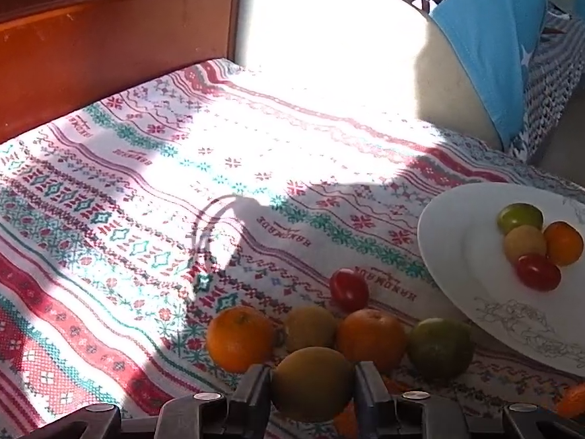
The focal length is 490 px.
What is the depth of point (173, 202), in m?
0.310
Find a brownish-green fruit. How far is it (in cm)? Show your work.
Position in the image: (313, 383)
Edges: (311, 422), (314, 348)
Apparent size = √((314 - 311)² + (422 - 348)²) = 74 px
True size ≈ 2.2 cm
Depth = focal length × true size / apparent size = 490 × 2.2 / 74 = 14.6 cm
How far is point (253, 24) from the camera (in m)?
0.513
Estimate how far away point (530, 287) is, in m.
0.290
